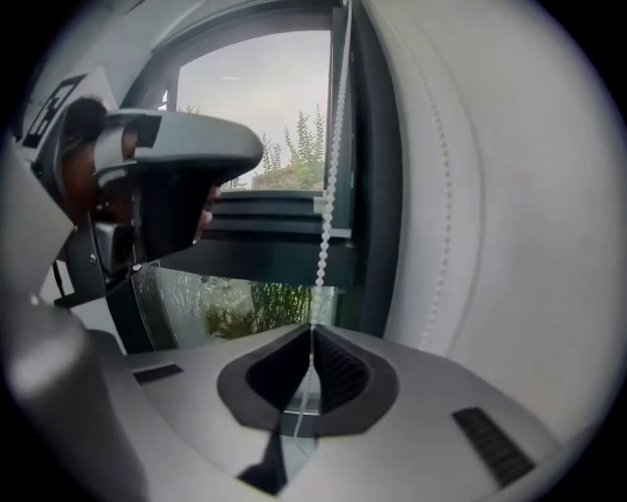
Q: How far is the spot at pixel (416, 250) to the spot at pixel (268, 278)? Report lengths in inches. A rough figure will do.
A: Approx. 8 inches.
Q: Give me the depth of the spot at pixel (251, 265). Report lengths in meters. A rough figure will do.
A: Approx. 0.21 meters.
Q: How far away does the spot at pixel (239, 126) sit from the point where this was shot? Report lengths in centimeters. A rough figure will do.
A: Approx. 7 centimeters.
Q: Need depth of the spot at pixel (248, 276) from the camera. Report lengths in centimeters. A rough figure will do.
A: Approx. 21 centimeters.
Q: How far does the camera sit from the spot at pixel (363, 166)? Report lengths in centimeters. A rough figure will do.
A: Approx. 17 centimeters.
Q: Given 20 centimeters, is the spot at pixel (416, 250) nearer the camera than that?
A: Yes.
